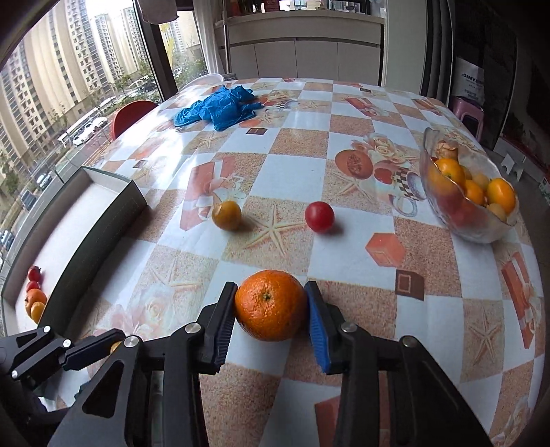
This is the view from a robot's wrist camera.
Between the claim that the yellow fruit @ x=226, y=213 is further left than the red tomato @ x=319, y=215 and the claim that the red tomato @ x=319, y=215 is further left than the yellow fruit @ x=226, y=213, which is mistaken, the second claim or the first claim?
The second claim

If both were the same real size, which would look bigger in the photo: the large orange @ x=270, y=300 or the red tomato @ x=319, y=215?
The large orange

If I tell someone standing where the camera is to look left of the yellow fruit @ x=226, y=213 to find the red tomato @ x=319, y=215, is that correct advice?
No

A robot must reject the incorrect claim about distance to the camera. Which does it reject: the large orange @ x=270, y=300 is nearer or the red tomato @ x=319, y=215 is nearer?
The red tomato is nearer

